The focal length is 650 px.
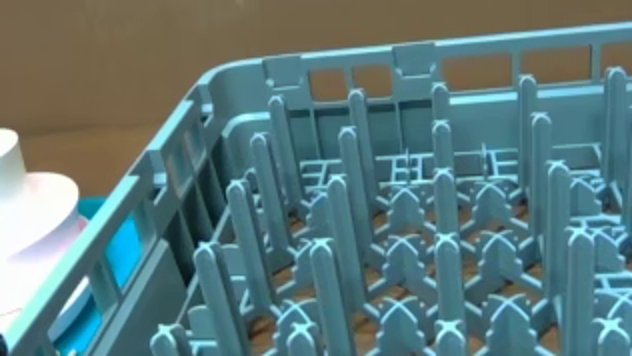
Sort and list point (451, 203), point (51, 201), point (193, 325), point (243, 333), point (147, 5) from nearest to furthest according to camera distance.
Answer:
point (243, 333)
point (193, 325)
point (451, 203)
point (51, 201)
point (147, 5)

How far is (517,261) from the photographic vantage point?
347mm

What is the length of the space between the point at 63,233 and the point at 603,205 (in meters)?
0.337

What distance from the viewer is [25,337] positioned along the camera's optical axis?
0.803 feet

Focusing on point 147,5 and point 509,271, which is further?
point 147,5

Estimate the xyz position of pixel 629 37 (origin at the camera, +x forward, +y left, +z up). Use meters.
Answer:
(0.399, -0.196, 0.088)

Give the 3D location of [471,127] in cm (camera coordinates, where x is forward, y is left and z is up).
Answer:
(44.6, -10.7, 3.6)

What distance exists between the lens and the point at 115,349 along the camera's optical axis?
0.300 m

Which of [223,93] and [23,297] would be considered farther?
[223,93]

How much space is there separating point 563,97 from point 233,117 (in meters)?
0.225

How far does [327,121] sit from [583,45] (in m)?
0.179

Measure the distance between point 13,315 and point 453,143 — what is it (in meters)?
0.305

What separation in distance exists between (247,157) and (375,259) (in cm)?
13.1

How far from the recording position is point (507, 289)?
36.0 centimetres

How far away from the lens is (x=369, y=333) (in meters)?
0.357

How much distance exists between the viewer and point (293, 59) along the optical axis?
1.475 ft

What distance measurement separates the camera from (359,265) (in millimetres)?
348

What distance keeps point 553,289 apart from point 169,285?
0.202 m

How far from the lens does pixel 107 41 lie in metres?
0.610

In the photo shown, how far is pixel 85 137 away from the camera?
0.650 metres

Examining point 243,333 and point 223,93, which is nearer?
point 243,333

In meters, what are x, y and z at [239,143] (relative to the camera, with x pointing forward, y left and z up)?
(0.465, 0.055, 0.026)

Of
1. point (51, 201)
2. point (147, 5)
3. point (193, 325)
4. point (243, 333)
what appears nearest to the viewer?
point (243, 333)
